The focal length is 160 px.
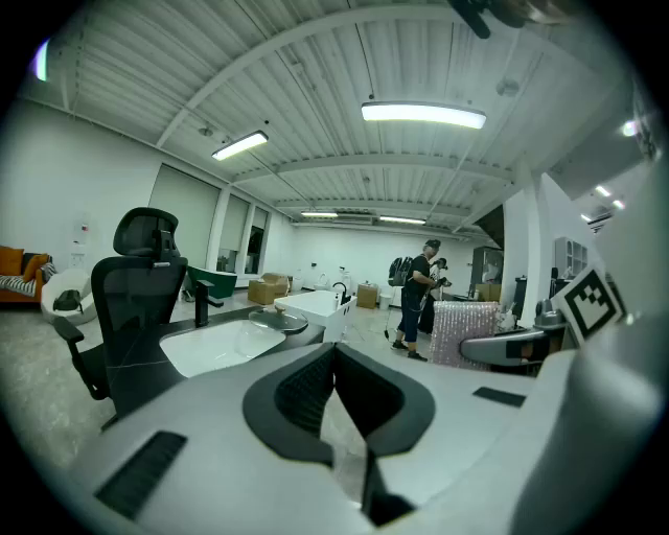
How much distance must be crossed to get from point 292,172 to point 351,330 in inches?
120.66

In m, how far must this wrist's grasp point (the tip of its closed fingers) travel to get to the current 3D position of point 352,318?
2.799

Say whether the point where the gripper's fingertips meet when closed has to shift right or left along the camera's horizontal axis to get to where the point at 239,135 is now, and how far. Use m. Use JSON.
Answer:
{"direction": "left", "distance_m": 1.450}

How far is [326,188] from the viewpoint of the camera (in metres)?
3.500

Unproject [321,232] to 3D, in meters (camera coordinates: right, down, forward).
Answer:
(-0.398, -1.096, 5.154)

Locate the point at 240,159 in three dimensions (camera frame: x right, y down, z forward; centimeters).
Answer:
(-180.0, -207.3, 247.9)

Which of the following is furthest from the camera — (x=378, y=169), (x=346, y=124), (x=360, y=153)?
(x=378, y=169)

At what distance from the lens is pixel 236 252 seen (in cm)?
404.9

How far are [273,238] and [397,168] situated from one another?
407.2cm

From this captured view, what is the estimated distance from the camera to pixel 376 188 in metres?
3.126

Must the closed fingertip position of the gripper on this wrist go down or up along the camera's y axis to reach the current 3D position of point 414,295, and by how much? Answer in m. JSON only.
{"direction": "down", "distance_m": 0.331}

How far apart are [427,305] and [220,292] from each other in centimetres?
440.1

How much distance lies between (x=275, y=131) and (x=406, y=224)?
4.126m

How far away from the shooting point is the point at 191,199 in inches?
100.17

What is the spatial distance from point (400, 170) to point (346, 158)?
96.0 cm

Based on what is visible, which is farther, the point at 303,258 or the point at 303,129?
the point at 303,258

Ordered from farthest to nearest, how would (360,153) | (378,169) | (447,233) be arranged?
(447,233) > (378,169) > (360,153)

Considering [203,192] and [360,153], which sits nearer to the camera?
[360,153]

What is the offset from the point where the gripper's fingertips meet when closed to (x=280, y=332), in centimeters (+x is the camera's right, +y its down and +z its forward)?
(-23.4, 23.6, 51.8)

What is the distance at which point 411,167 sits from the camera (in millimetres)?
1988

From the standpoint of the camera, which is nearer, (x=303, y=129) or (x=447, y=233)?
(x=303, y=129)

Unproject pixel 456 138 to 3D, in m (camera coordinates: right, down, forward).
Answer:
(1.532, -1.590, 1.347)

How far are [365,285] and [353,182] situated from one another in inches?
107.24

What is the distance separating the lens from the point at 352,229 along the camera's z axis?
192.23 inches

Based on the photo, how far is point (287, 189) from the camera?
374.5 centimetres

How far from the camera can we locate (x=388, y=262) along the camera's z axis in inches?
180.65

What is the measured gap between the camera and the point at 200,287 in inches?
20.01
